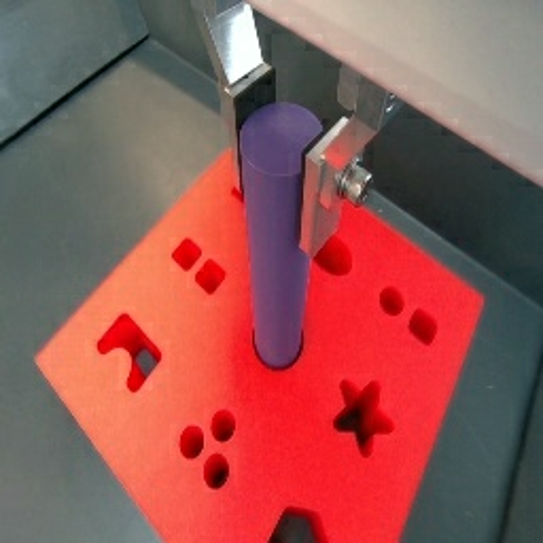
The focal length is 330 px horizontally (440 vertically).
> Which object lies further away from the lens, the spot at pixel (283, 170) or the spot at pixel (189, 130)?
the spot at pixel (189, 130)
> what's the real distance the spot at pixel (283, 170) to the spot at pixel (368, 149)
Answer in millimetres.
238 mm
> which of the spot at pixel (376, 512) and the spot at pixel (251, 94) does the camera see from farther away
the spot at pixel (376, 512)
